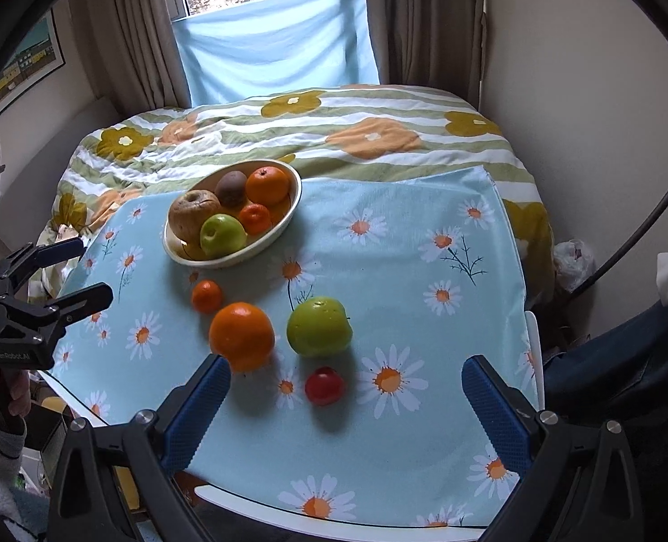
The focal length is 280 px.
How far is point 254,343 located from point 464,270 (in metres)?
0.22

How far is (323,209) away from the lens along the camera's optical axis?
0.35m

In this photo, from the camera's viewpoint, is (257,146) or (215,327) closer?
(215,327)

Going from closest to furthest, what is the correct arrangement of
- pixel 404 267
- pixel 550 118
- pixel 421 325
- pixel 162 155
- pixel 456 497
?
1. pixel 456 497
2. pixel 421 325
3. pixel 404 267
4. pixel 550 118
5. pixel 162 155

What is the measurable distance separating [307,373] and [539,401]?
0.20 m

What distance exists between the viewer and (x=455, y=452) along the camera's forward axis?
0.17 meters

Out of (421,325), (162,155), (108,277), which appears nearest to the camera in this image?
(421,325)

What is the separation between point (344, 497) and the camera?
0.539 feet

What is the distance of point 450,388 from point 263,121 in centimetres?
106.5

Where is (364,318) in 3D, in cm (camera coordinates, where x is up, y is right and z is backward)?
(-4.5, 2.9, -25.8)

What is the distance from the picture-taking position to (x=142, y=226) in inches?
15.52

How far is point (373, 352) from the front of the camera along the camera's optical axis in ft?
0.78

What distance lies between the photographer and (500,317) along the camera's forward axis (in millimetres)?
236

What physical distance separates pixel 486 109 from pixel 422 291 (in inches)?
50.80

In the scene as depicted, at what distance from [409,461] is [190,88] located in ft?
6.35

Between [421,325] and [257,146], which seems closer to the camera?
[421,325]

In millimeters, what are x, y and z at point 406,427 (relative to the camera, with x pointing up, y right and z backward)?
(-128, 59, -195)

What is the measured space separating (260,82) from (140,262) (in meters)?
1.43

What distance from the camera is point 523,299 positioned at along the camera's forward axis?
0.730ft

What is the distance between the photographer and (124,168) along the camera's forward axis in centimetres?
90.0

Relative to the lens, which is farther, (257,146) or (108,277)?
(257,146)

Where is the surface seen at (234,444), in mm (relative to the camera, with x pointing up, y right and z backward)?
(-153, -90, -198)

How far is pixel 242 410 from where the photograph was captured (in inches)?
8.56
